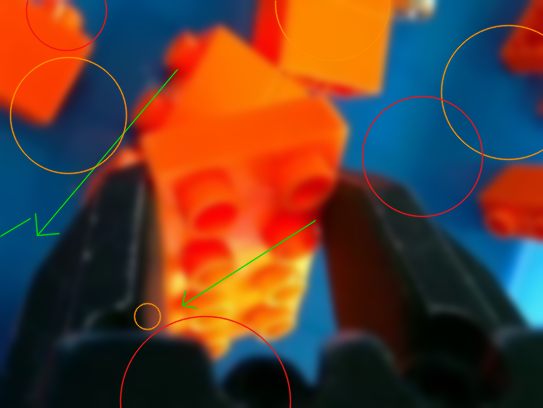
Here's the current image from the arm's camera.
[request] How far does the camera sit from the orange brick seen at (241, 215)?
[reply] Approximately 10.5 cm
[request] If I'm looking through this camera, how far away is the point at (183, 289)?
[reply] Approximately 11.6 cm
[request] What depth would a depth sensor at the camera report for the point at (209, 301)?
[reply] Approximately 11.7 cm
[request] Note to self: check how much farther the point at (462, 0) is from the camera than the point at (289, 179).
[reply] Approximately 8.6 cm
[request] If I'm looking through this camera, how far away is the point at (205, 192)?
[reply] Approximately 9.5 cm
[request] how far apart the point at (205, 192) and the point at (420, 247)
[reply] Approximately 3.5 cm
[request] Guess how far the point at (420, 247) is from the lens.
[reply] Approximately 7.8 cm
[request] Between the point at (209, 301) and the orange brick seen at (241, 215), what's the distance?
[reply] Approximately 2.3 cm
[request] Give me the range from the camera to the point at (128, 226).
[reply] Approximately 8.3 cm
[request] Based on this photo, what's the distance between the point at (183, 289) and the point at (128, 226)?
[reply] Approximately 3.6 cm
